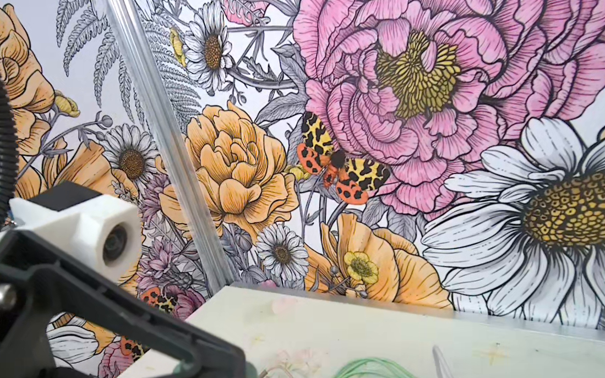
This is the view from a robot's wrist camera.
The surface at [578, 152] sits 17.1 inches from the camera.
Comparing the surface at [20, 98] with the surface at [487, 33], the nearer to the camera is the surface at [487, 33].
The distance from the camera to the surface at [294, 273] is 28.7 inches.
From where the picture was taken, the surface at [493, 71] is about 17.8 inches away.
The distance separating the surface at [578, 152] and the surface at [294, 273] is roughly 18.1 inches.
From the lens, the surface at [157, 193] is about 29.1 inches away.
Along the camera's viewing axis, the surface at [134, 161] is 27.9 inches out.
